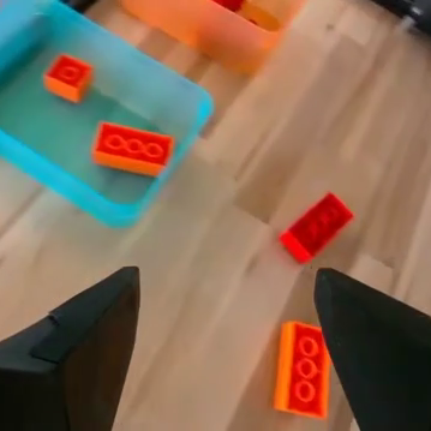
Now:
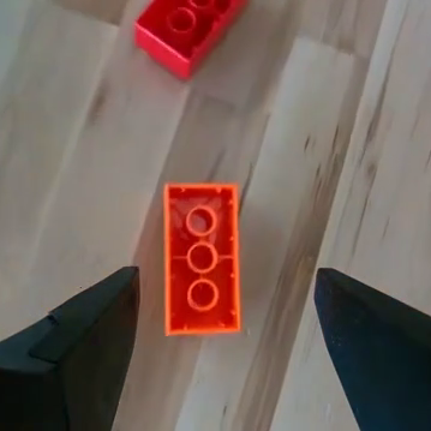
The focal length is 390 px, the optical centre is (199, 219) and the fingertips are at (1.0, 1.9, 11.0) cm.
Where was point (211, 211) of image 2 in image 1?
[313, 342]
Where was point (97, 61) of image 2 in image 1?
[254, 242]
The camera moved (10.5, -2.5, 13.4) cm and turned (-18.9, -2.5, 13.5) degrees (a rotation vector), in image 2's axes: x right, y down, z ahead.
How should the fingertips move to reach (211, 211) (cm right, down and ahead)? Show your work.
In image 1: (313, 342)
Lens distortion: small
Without the rotation = (313, 342) rotated by (18.9, 2.5, -13.5) degrees = (337, 180)
Shift in x = 337 - 211 = 126 px
Pixels from centre = 337 - 199 = 138 px
Depth = (focal length · move right - pixels from centre · move ahead) / shift = (390 · 10.5 - 138 · 13.4) / 126 = (4095 - 1849.2) / 126 = 2245.8 / 126 = 17.8 cm
Right of the camera = (x - centre x) · depth / focal length = (211 - 199) · 17.8 / 390 = 0.5 cm
Down from the camera = (y - centre y) · depth / focal length = (211 - 219) · 17.8 / 390 = -0.4 cm
Offset = (right, down, depth) - fingertips = (0.5, -0.4, 17.8) - (1.0, 1.9, 11.0) = (-0.5, -2.3, 6.8) cm
If I closed now, would that point be between the fingertips? no
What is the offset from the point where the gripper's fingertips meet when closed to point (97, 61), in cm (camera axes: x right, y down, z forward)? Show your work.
In image 1: (254, 242)
Lens distortion: small
Without the rotation = (254, 242) rotated by (18.9, 2.5, -13.5) degrees = (262, 95)
Shift in x = 262 - 97 = 165 px
Pixels from centre = 262 - 199 = 63 px
Depth = (focal length · move right - pixels from centre · move ahead) / shift = (390 · 10.5 - 63 · 13.4) / 165 = (4095 - 844.2) / 165 = 3250.8 / 165 = 19.7 cm
Right of the camera = (x - centre x) · depth / focal length = (97 - 199) · 19.7 / 390 = -5.2 cm
Down from the camera = (y - centre y) · depth / focal length = (61 - 219) · 19.7 / 390 = -8.0 cm
Offset = (right, down, depth) - fingertips = (-5.2, -8.0, 19.7) - (1.0, 1.9, 11.0) = (-6.2, -9.9, 8.7) cm
If I closed now, would that point be between the fingertips? no
